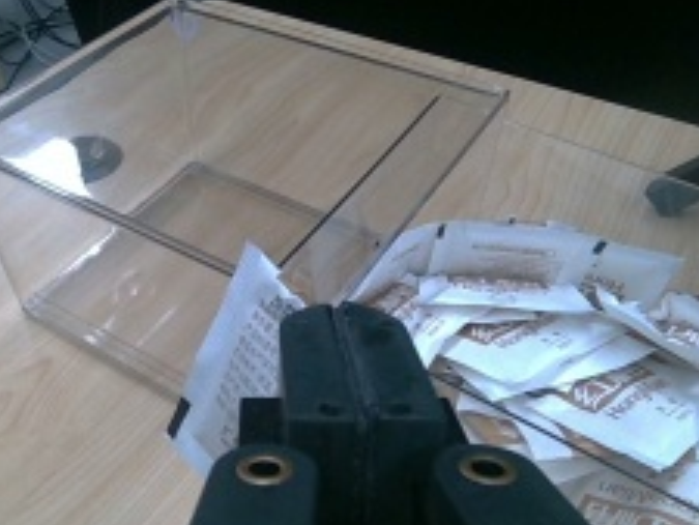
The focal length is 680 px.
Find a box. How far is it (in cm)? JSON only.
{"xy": [219, 132], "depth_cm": 40.6}
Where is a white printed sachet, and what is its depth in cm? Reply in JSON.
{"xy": [647, 408], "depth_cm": 23.6}
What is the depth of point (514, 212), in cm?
32.2
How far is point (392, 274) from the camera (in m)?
0.30
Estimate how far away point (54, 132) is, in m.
0.32
